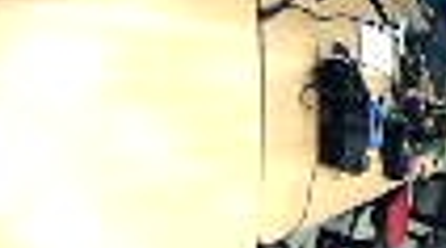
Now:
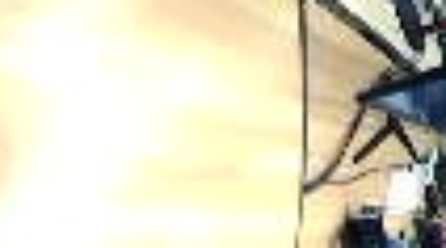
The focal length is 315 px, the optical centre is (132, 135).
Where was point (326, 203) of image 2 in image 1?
[291, 39]
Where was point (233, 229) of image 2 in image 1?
[166, 29]
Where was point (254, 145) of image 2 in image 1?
out of view
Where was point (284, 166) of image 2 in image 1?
out of view
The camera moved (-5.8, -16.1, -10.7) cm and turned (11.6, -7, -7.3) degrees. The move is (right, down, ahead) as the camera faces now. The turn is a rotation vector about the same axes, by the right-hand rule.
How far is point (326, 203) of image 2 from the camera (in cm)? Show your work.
Match in image 1: (291, 39)
Lens distortion: too large to triangulate
Depth ≈ 55.5 cm
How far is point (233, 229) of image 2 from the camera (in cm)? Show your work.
Match in image 1: (166, 29)
Lens distortion: too large to triangulate
Depth ≈ 40.7 cm
